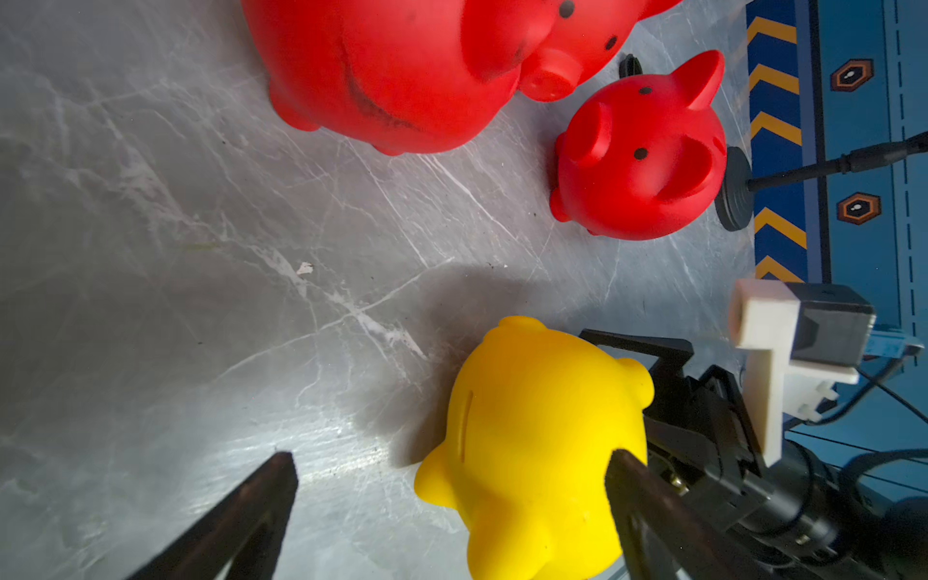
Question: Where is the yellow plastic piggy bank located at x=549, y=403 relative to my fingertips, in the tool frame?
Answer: 1.7 inches to the right / 0.9 inches down / 1.8 inches forward.

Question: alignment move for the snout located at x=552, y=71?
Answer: 2.2 inches to the right / 4.2 inches up.

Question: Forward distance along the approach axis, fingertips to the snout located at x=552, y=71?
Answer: 6.0 inches.

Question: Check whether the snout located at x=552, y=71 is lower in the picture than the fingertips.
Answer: No.

